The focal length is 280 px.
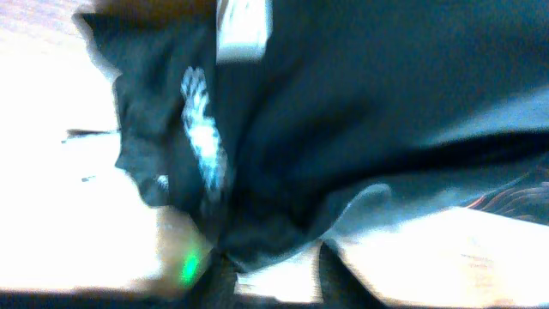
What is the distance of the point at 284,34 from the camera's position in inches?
4.79

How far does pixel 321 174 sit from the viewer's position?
0.556 ft

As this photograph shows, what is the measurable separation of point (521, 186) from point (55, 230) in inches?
13.73

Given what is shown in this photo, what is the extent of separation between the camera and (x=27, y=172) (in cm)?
16.8

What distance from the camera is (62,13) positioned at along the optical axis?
115 millimetres

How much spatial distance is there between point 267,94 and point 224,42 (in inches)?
1.23

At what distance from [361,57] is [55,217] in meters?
0.226

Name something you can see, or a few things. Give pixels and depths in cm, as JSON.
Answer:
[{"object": "jersey", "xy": [344, 102], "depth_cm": 14.2}]

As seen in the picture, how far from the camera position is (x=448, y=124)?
5.95 inches

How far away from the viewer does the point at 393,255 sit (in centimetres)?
26.8

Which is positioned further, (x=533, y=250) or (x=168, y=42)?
(x=533, y=250)

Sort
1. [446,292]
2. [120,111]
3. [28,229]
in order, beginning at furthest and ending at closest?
[446,292] → [28,229] → [120,111]

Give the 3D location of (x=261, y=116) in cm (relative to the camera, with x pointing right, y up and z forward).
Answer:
(-0.8, 2.0, 14.4)

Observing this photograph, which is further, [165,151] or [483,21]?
[165,151]

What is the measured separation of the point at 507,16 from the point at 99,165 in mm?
228

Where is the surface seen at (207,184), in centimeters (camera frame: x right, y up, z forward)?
(-4.1, -1.8, 16.7)

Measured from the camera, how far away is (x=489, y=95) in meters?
0.141

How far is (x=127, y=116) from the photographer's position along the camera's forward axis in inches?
5.56
